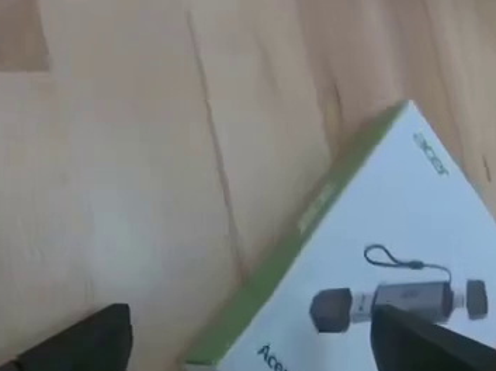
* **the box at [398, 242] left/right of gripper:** Right.
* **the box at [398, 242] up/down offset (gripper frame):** Up: 8 mm.
